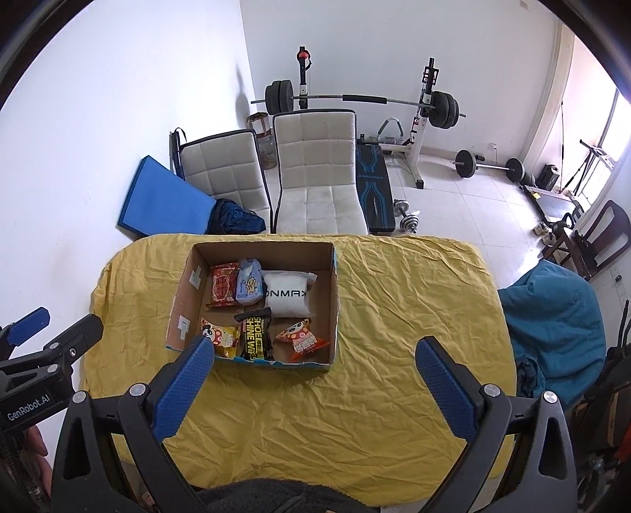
[INFO] the spot at pixel x=313, y=376 or the spot at pixel x=372, y=201 in front: spot at pixel x=313, y=376
[INFO] more remote of the spot at pixel x=479, y=160 and the spot at pixel x=404, y=291: spot at pixel x=479, y=160
[INFO] farther from lens, the spot at pixel x=389, y=115 or the spot at pixel x=193, y=294: spot at pixel x=389, y=115
[INFO] distance the spot at pixel x=389, y=115 to the spot at pixel x=313, y=376 (feet): 7.1
[INFO] measured depth of the spot at pixel x=508, y=165 (feet): 6.4
